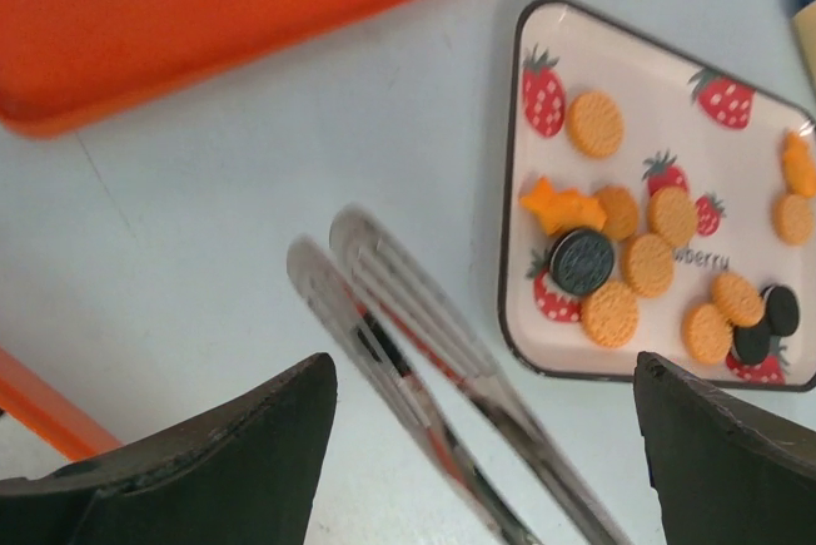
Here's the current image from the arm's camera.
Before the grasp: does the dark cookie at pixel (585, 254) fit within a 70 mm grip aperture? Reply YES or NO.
YES

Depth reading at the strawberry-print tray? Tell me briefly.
It's 459 mm away.

